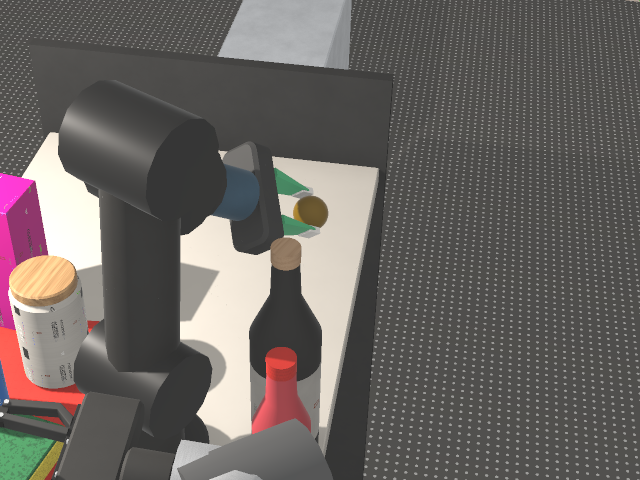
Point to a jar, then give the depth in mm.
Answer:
(48, 318), 1230 mm

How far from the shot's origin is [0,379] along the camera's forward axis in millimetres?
1220

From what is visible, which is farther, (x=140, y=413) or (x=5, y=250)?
(x=5, y=250)

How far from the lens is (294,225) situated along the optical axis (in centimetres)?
124.7

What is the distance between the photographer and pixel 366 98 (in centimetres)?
160.6

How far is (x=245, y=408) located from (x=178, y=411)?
0.598ft

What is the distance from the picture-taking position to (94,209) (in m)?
1.584

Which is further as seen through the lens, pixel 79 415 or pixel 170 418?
pixel 170 418

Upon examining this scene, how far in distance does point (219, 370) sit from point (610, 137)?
2.173 meters

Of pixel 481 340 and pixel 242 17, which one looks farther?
pixel 242 17

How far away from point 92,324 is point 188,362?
13.26 inches

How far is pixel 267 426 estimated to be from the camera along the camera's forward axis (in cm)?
107.1

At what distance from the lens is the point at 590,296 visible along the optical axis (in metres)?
2.674

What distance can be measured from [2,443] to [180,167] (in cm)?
44.0

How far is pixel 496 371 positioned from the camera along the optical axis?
2.470 meters

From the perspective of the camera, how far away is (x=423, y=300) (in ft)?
8.691

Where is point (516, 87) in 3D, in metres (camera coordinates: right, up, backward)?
(0.620, 0.481, -3.429)

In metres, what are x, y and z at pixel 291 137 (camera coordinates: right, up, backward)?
(-0.044, 0.157, -1.670)
